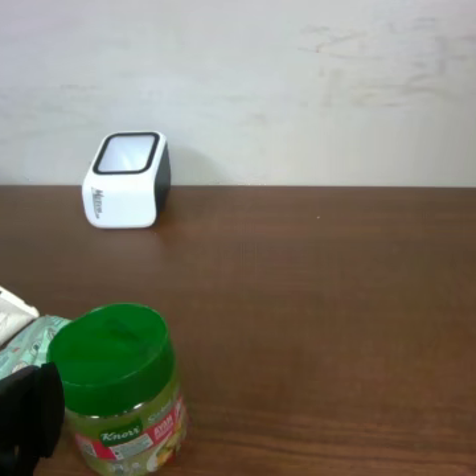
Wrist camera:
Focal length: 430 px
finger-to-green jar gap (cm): 15.8
